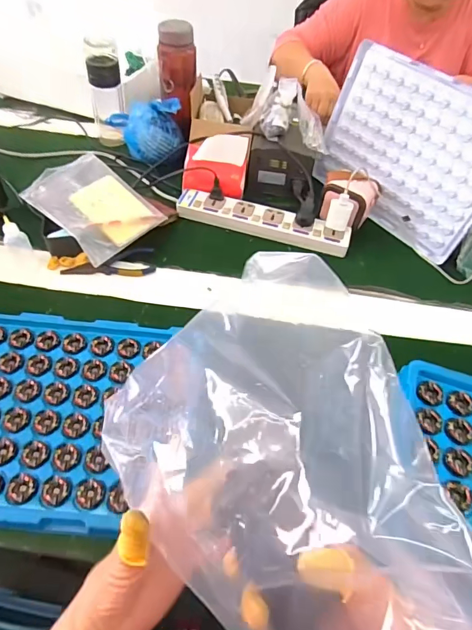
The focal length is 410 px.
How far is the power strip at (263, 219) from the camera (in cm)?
76.1
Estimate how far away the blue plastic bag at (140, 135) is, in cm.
84.8
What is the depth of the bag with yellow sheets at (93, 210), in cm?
68.1
